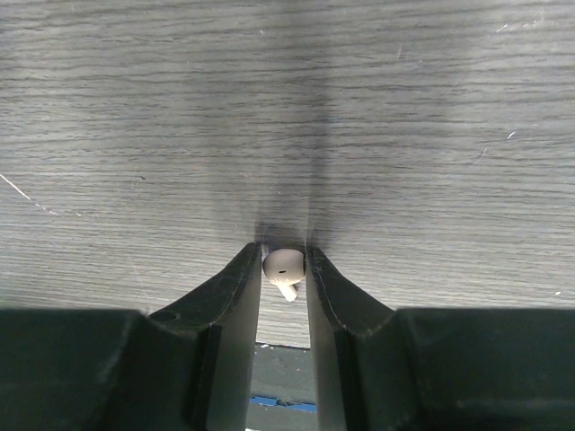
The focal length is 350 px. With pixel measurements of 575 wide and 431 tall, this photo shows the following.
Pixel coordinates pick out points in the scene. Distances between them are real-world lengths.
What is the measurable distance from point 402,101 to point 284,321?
4.80 inches

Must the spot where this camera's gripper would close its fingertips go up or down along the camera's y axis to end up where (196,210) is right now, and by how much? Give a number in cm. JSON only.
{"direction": "up", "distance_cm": 2.0}

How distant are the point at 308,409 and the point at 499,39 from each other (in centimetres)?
22.0

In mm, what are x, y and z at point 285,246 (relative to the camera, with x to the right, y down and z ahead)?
(-2, 13, 151)

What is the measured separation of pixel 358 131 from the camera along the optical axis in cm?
11.5

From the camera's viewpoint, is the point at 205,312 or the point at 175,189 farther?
the point at 175,189

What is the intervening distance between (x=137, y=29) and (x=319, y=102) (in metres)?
0.061

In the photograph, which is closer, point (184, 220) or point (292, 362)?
point (184, 220)

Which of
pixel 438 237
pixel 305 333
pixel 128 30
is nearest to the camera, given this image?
pixel 128 30

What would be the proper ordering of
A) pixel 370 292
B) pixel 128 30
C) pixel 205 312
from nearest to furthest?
1. pixel 205 312
2. pixel 128 30
3. pixel 370 292

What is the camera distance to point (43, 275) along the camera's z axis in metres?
0.195

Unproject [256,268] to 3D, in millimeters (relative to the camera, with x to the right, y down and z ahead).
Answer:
(-12, 20, 133)

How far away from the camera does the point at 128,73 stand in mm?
117

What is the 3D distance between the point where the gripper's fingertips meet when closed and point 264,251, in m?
0.010

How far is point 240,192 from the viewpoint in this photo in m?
0.138

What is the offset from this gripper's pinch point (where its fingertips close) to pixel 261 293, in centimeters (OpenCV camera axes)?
(-1.0, 2.0, 2.1)

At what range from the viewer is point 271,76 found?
0.361 feet

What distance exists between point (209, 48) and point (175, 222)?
75 mm

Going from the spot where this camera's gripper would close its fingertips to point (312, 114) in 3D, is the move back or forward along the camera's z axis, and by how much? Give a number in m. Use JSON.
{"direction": "back", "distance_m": 0.035}

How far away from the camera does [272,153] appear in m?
0.126

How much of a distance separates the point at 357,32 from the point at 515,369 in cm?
9.4

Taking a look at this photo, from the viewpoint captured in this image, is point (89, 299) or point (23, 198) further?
point (89, 299)

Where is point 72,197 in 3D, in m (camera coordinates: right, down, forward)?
(-0.097, -0.008, 0.156)

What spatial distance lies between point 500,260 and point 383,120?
0.074 m

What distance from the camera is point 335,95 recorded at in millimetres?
110

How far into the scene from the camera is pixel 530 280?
138mm

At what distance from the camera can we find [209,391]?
2.47 inches
